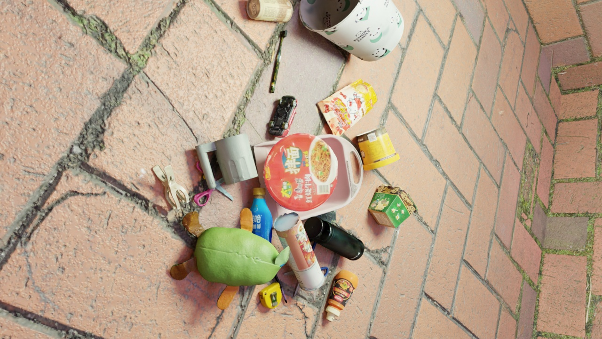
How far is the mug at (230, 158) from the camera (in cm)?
98.0
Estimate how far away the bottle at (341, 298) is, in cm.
124.3
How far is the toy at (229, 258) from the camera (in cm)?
95.0
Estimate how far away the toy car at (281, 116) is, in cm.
113.4
